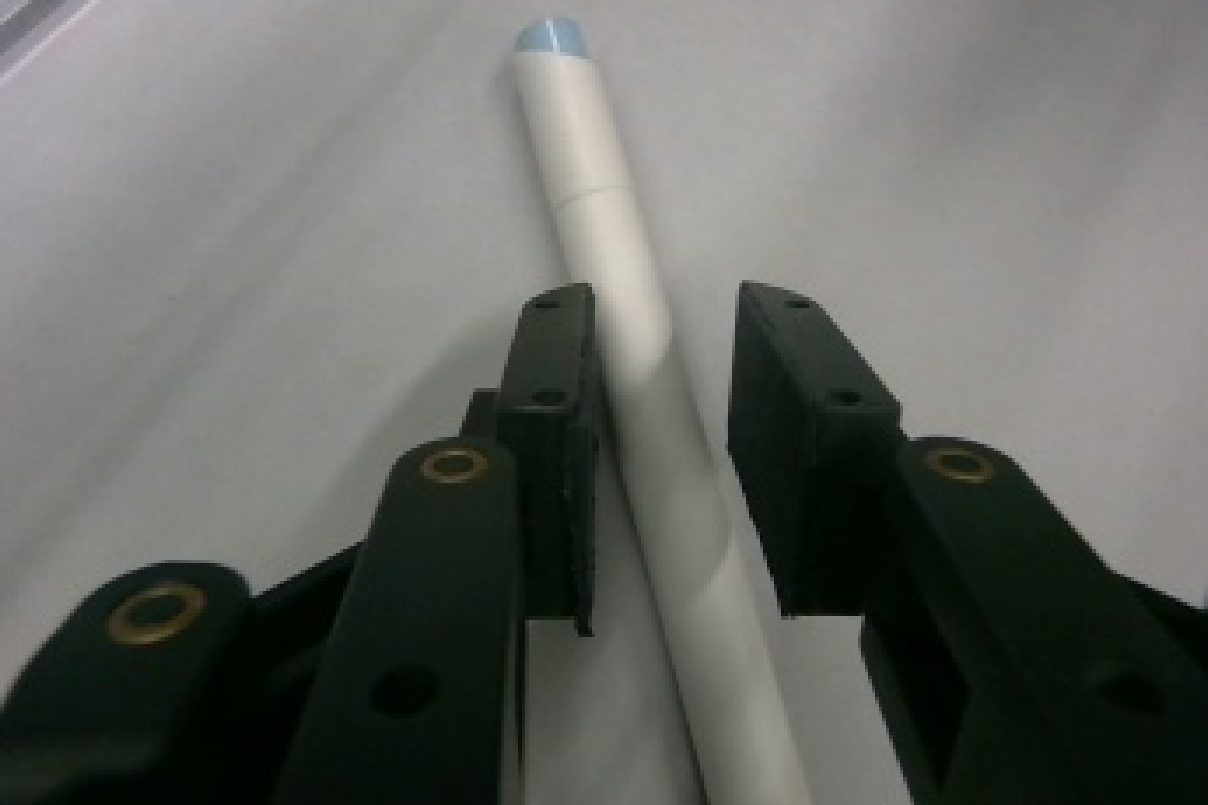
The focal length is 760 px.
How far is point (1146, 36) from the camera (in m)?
0.15
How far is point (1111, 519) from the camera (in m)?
0.13
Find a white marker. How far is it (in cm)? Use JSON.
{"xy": [625, 316], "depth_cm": 9.9}
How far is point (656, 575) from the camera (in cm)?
9.8
